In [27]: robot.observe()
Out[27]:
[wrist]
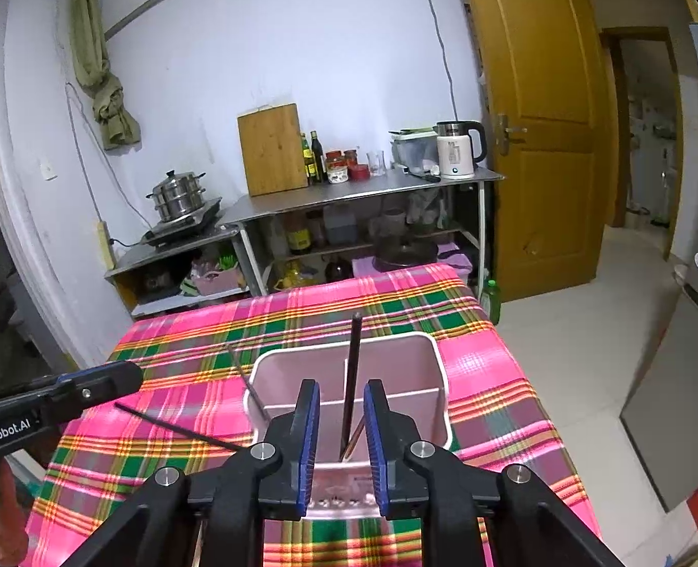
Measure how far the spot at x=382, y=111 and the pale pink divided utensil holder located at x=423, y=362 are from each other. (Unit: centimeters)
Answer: Straight line: 152.5 cm.
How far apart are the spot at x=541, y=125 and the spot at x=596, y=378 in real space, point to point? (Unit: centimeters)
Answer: That's roughly 117.8 cm.
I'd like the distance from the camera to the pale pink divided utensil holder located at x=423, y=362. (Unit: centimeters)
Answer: That's 25.5 cm.
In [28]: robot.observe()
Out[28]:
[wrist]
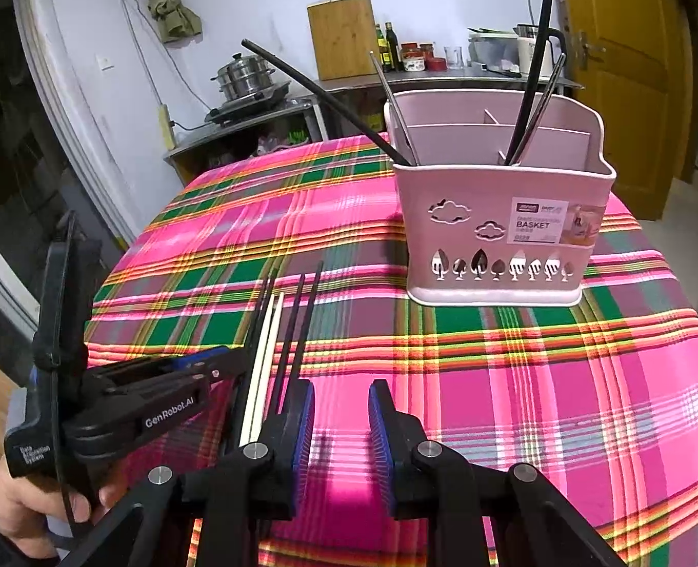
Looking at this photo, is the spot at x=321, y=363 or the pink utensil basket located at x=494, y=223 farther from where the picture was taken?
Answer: I'd go with the spot at x=321, y=363.
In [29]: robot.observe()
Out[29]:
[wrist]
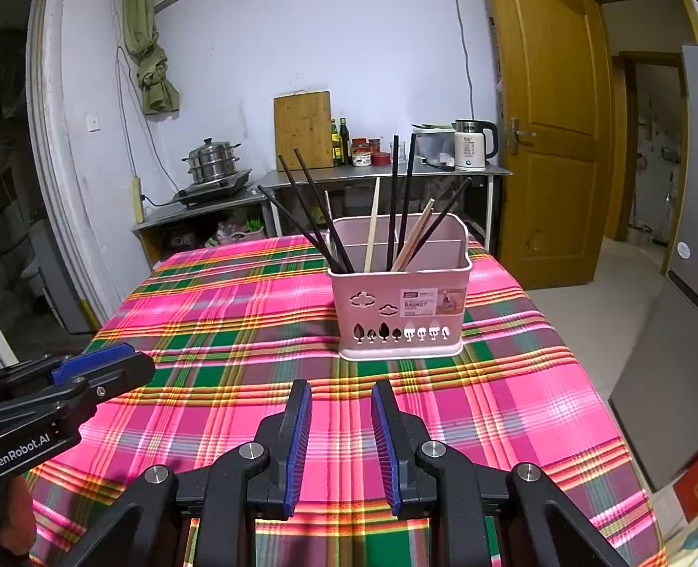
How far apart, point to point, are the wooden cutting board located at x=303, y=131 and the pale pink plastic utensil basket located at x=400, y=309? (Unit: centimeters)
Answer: Around 154.3 cm.
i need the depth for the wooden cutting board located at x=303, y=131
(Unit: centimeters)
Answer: It's roughly 157.4 cm from the lens.
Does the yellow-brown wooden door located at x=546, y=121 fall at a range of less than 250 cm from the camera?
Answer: yep
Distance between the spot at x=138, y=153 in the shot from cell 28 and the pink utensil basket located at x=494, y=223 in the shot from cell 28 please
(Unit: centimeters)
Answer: That's roughly 145.1 cm.
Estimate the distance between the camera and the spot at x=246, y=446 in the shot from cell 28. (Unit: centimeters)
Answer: Somewhere near 7.3 cm.
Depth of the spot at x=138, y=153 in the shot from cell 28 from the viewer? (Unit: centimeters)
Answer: I'd say 107.5 cm.
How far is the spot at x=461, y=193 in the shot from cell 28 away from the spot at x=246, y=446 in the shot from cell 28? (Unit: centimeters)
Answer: I get 16.7 cm.
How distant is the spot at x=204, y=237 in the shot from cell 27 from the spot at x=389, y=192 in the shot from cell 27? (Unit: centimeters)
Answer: About 76.8 cm, straight-line.
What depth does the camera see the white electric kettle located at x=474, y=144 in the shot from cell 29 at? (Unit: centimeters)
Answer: Around 123.1 cm.
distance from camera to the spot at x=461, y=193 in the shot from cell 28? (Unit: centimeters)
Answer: Somewhere near 17.2 cm.
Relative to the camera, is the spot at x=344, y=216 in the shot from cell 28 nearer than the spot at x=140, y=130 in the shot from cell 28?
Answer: yep
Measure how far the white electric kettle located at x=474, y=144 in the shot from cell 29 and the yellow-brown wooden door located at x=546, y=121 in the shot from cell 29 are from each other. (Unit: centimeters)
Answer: Around 50.8 cm.
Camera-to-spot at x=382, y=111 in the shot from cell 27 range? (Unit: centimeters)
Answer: It's 144.2 cm away.
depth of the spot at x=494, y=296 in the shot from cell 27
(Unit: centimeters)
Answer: Roughly 138.8 cm.
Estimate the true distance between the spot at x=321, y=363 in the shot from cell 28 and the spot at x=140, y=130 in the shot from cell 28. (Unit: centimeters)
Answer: Around 144.0 cm, point to point.
